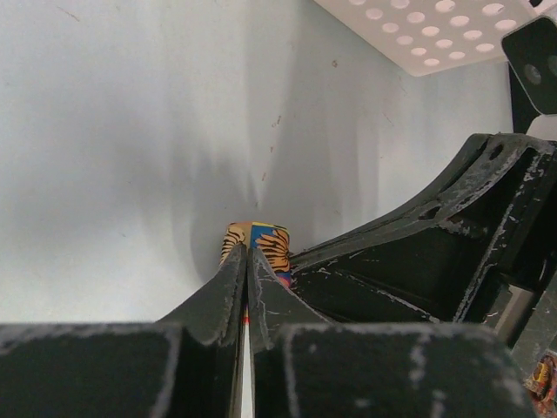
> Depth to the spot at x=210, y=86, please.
168 mm
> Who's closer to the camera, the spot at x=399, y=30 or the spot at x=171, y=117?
The spot at x=171, y=117
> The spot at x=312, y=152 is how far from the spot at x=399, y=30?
80 mm
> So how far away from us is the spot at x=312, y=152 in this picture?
210 mm
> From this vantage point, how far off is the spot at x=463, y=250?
152 mm
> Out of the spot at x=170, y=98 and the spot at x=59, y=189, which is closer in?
The spot at x=59, y=189
